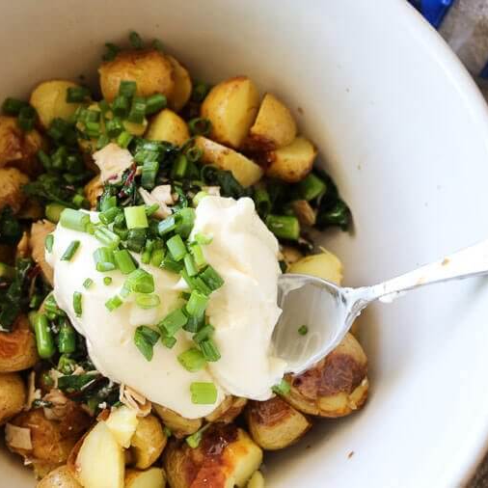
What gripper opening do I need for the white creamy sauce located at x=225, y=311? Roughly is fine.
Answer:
3 inches
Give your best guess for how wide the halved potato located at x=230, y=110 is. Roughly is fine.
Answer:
1 inch
